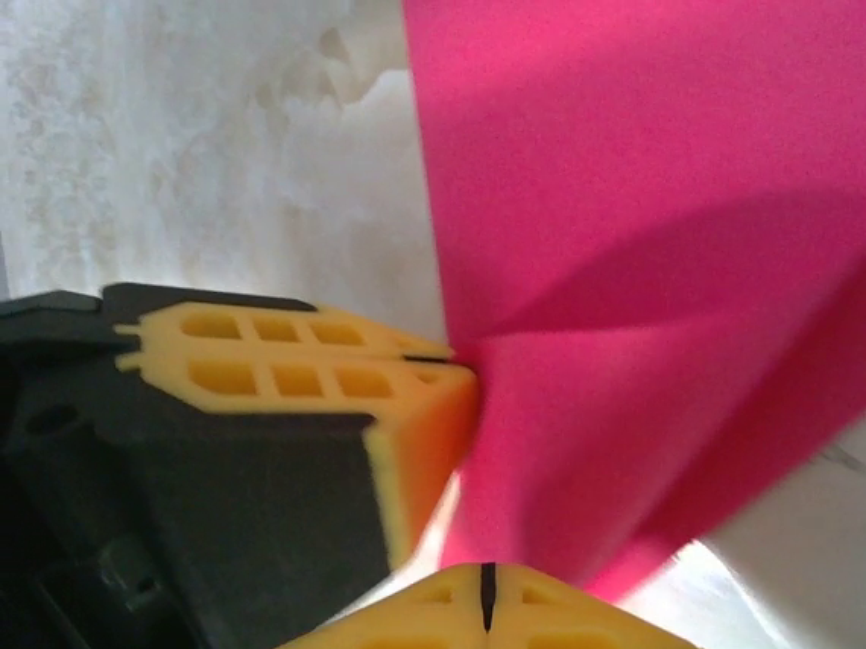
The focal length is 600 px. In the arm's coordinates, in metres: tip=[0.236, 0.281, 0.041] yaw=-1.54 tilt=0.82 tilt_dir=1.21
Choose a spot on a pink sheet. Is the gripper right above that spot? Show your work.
Pink sheet: at (673, 186)
Spot straight below the gripper: (600, 536)
Offset right in the picture ~ 0.012 m
Offset up in the picture ~ 0.064 m
Picture right, in the arm's axes = (cos(yaw), sin(yaw)) = (cos(-1.54), sin(-1.54)) = (0.031, -1.000)
Picture up, in the arm's axes = (-sin(yaw), cos(yaw)) = (1.000, 0.031)
Move = offset right * picture right + offset up * picture up = 0.012 * (0.031, -1.000) + 0.064 * (1.000, 0.031) = (0.064, -0.010) m
New position = tip + move = (0.236, 0.281) + (0.064, -0.010) = (0.300, 0.271) m
Distance to move = sqrt(0.064**2 + (-0.010)**2) = 0.065 m
Lined up (within 0.02 m)? 0.065 >= 0.02, so no
